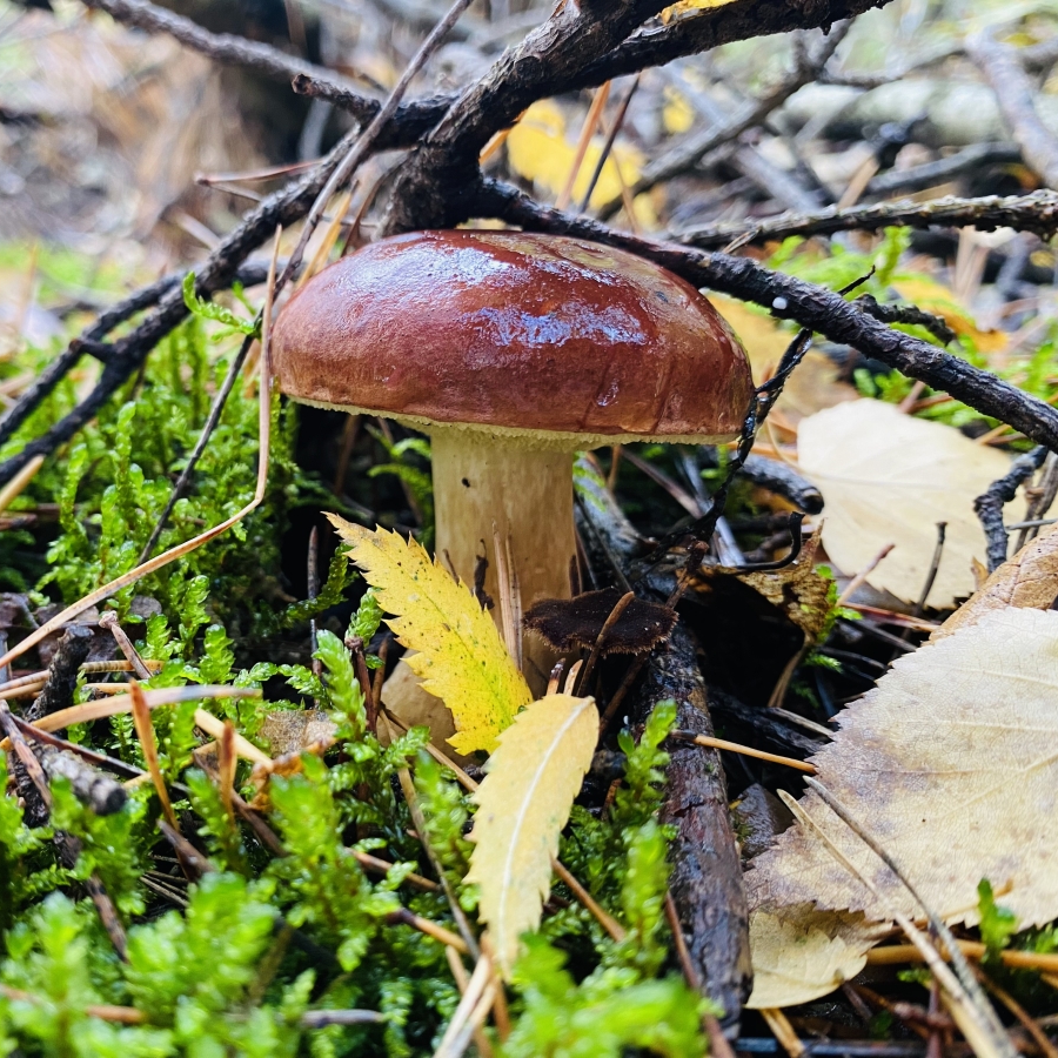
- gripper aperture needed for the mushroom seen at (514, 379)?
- Approximately 2.8in.
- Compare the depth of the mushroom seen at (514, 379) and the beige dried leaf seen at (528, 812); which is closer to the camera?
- The beige dried leaf.
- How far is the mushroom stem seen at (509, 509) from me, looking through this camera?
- Approximately 7.3in.
